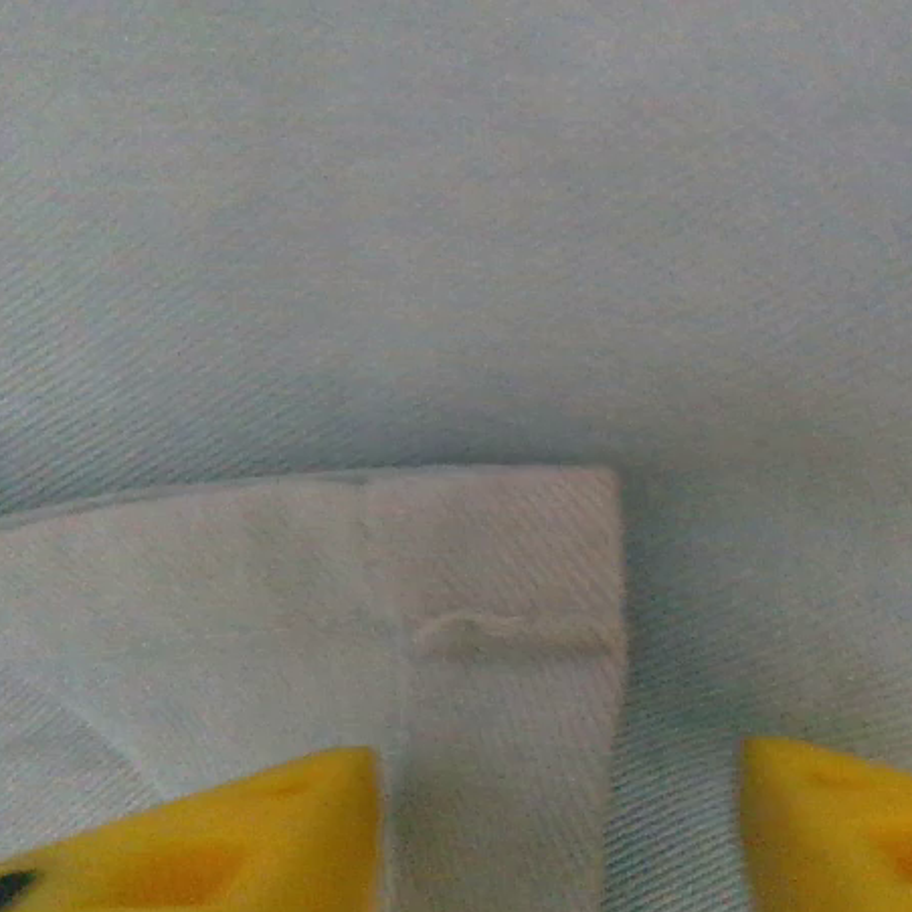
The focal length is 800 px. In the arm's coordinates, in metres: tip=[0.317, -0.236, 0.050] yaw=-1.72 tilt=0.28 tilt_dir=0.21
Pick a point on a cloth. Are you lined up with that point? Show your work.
Cloth: pixel (96, 666)
Spot straight below the gripper: (550, 785)
Offset right in the image ≈ -0.062 m
Offset up in the image ≈ 0.008 m
Image right, in the arm's axes = (cos(yaw), sin(yaw)) = (cos(-1.72), sin(-1.72)) = (-0.149, -0.989)
Image up, in the arm's axes = (-sin(yaw), cos(yaw)) = (0.989, -0.149)
Move = offset right * image right + offset up * image up = -0.062 * (-0.149, -0.989) + 0.008 * (0.989, -0.149) = (0.017, 0.060) m
Goal = tip + move = (0.317, -0.236) + (0.017, 0.060) = (0.334, -0.176) m
Length of the move = sqrt(0.017^2 + 0.060^2) = 0.062 m
Lined up (within 0.02 m)? 0.062 >= 0.02, so no
